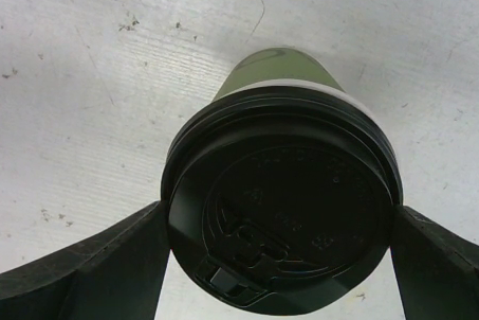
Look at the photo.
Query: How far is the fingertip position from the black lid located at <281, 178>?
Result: 2.1 centimeters
